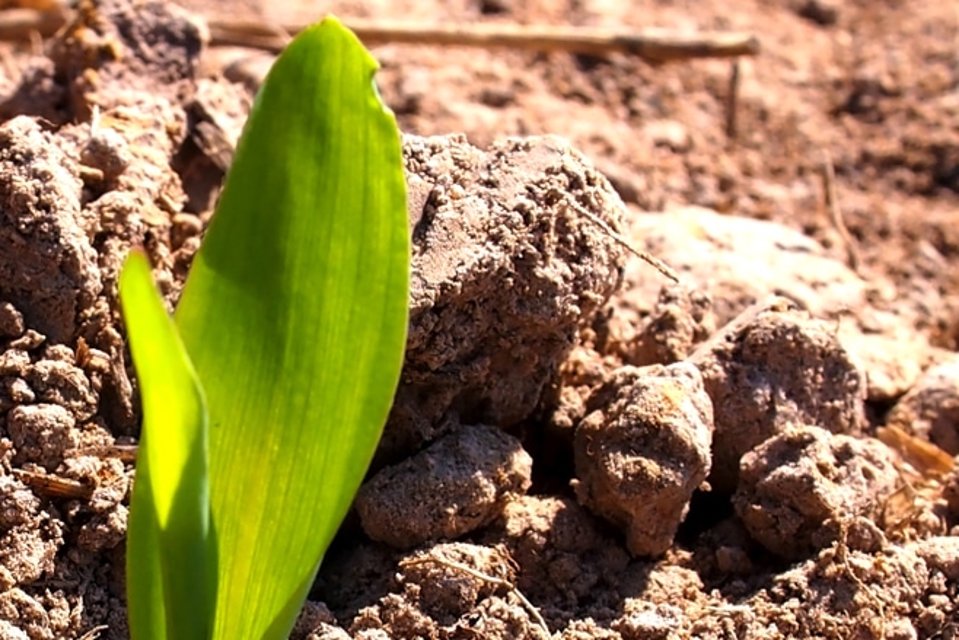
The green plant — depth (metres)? 0.160 m.
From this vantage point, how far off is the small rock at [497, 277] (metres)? 0.193 m.
